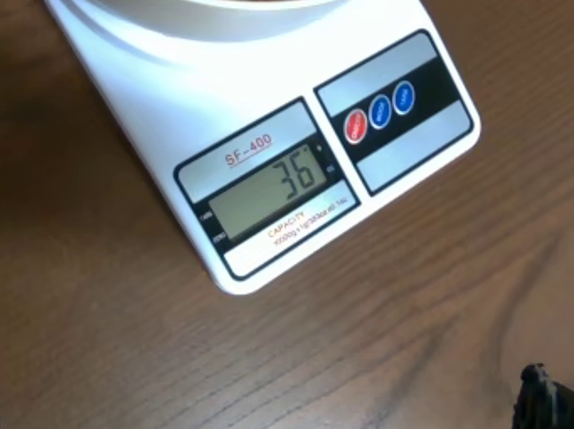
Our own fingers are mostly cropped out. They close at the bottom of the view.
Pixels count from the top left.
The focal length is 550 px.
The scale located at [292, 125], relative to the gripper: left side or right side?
Right!
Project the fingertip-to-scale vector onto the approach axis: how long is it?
Approximately 6.3 in.
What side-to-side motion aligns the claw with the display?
0.3 in to the right or so.
